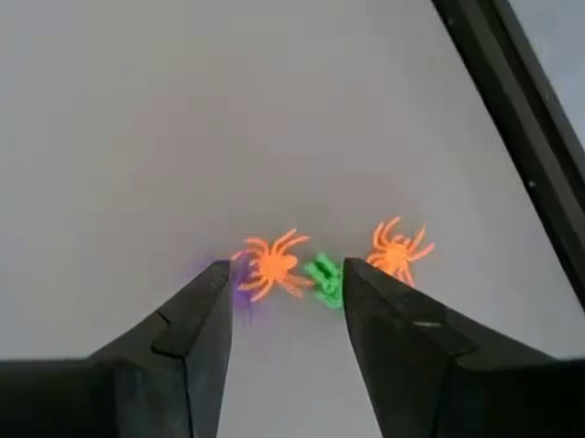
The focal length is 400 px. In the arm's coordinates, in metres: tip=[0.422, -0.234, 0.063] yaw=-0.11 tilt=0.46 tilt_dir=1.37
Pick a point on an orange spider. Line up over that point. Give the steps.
Orange spider: at (393, 255)
Where the gripper would land: (266, 271)
Offset right in the picture ≈ 0.054 m
Offset up in the picture ≈ 0.007 m
Picture right, in the arm's axes = (cos(yaw), sin(yaw)) = (cos(-0.11), sin(-0.11)) = (0.994, -0.110)
Picture up, in the arm's axes = (-sin(yaw), cos(yaw)) = (0.110, 0.994)
Move = offset right * picture right + offset up * picture up = 0.054 * (0.994, -0.110) + 0.007 * (0.110, 0.994) = (0.054, 0.001) m
Target = tip + move = (0.422, -0.234) + (0.054, 0.001) = (0.476, -0.233) m
Length of the move = sqrt(0.054^2 + 0.001^2) = 0.054 m
Lined up before moving (within 0.02 m)? 0.054 >= 0.02, so no
